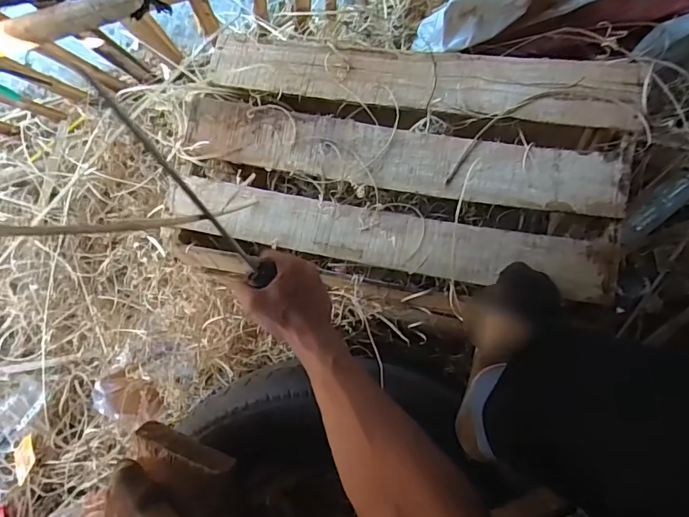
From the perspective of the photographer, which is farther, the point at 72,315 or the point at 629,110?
the point at 72,315

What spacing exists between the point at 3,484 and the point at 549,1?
1.42m

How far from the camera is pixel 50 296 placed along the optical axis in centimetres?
92.6

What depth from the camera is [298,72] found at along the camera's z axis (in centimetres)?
69.2

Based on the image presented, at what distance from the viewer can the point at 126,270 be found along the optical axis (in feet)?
3.01

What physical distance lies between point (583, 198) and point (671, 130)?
1.278ft

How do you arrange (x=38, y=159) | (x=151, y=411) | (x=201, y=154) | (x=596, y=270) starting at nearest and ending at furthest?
1. (x=596, y=270)
2. (x=201, y=154)
3. (x=151, y=411)
4. (x=38, y=159)

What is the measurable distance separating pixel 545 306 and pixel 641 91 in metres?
0.30

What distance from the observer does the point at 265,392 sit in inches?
23.83

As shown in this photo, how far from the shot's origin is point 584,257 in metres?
0.60

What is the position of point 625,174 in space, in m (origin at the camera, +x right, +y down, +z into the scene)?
(0.350, -0.105, 0.605)

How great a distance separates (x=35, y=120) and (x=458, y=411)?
1.02 m

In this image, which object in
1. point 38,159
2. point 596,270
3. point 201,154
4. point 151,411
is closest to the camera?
point 596,270

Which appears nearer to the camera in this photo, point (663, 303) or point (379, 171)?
point (379, 171)

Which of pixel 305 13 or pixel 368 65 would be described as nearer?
pixel 368 65

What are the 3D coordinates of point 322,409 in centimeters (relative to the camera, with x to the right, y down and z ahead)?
(-2.1, 13.5, 41.7)

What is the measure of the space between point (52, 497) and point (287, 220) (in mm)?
828

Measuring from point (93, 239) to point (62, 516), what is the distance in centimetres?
55.9

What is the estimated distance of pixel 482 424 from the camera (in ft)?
1.65

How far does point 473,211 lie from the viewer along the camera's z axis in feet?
2.99

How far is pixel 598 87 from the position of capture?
0.62 metres

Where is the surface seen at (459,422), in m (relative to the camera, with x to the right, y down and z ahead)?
(0.135, 0.195, 0.564)

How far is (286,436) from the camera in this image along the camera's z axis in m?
0.63
